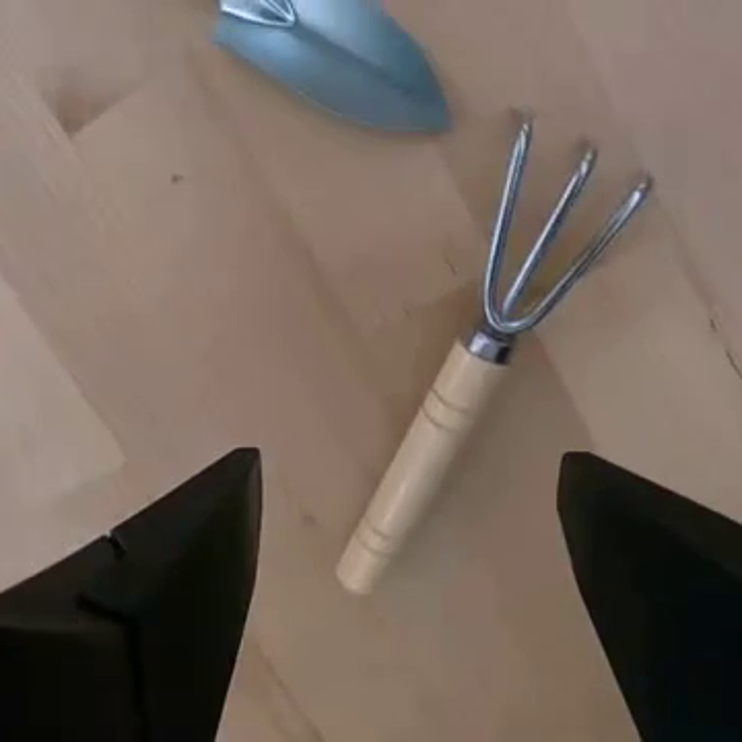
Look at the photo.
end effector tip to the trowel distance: 13 cm.
